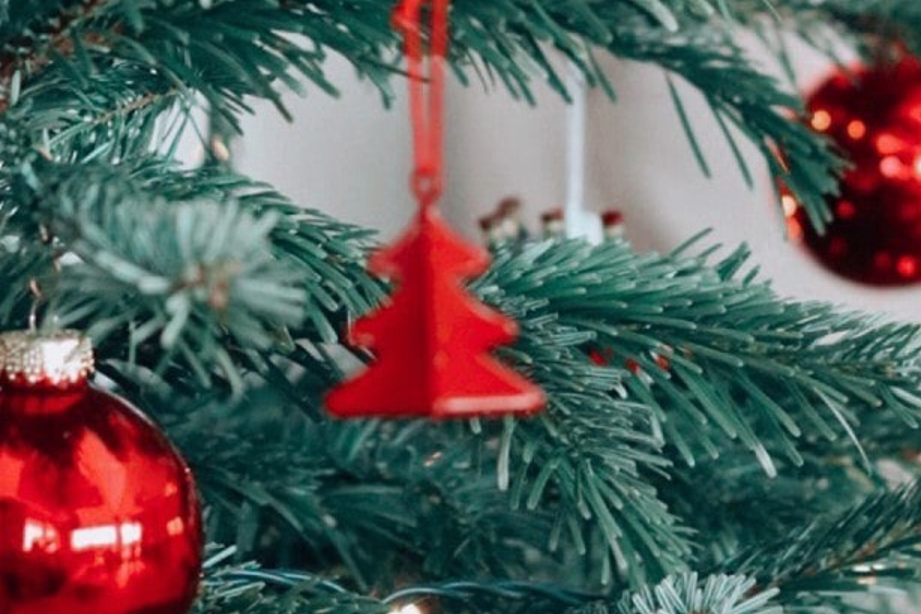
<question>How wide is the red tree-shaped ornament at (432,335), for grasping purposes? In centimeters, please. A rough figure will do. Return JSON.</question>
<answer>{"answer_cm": 4}</answer>
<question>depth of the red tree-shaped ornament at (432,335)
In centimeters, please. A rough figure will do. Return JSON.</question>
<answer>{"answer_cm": 52}</answer>
